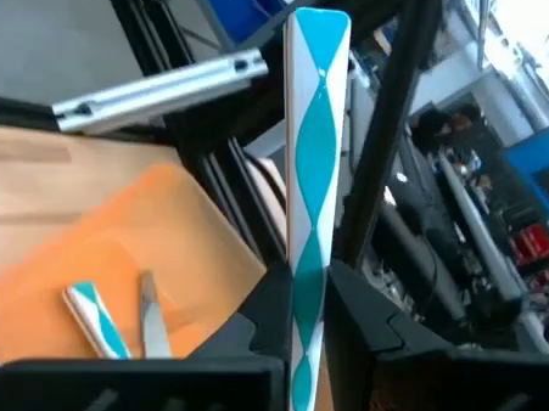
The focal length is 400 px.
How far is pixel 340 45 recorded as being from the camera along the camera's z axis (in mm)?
80

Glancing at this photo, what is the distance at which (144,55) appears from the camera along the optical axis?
361 millimetres

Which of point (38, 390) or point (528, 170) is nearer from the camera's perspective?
point (38, 390)

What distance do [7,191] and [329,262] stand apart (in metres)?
0.191

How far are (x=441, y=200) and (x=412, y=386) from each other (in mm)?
908

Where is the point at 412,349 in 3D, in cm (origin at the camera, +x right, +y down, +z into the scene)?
(2.1, 2.2, 6.1)

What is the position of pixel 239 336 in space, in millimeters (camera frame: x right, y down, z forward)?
(-6, 22, 64)

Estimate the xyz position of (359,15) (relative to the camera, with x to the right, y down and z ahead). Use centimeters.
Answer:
(5.4, -12.2, 25.4)

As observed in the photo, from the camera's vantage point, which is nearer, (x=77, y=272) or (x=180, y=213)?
(x=77, y=272)

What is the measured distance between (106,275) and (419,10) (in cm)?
24.3

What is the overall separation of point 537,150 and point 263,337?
1.151m

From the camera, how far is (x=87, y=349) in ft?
0.633

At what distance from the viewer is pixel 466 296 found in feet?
2.201

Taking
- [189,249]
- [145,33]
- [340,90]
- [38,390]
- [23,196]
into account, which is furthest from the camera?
[145,33]

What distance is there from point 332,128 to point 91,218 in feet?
0.653

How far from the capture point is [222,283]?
0.282 meters

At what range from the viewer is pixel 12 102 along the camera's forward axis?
231 mm

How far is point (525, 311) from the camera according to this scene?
1.455 ft

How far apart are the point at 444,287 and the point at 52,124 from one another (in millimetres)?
585

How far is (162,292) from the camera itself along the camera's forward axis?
0.822 ft

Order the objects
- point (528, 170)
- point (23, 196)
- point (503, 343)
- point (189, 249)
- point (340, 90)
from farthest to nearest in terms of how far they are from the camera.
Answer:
point (528, 170)
point (503, 343)
point (189, 249)
point (23, 196)
point (340, 90)

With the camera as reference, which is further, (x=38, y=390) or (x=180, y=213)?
(x=180, y=213)

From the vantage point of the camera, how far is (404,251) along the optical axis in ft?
1.923
